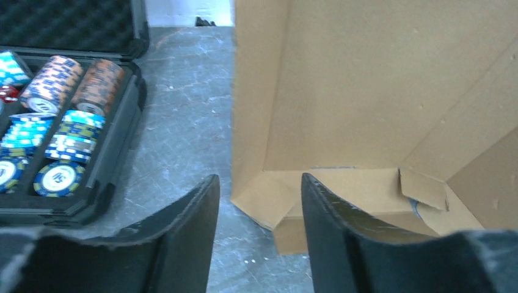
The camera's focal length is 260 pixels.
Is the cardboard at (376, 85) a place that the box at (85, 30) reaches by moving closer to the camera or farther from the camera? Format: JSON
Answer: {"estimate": "closer"}
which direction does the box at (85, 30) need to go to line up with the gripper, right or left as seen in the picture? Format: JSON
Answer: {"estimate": "right"}
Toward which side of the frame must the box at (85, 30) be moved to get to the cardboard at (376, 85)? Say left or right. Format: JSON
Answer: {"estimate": "right"}
